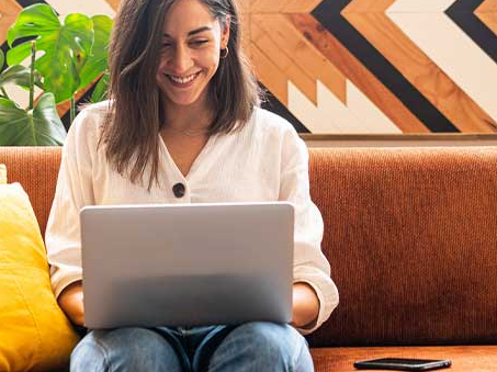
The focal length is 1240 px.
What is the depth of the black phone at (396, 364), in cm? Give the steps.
Edges: (354, 363), (451, 366)
Physical size across the view: about 17.7 cm
Size in pixels = sqrt((451 - 354)^2 + (366 - 363)^2) = 97 px
Distance from the camera = focal length * physical size / size in pixels = 1240 * 17.7 / 97 = 226.3 cm
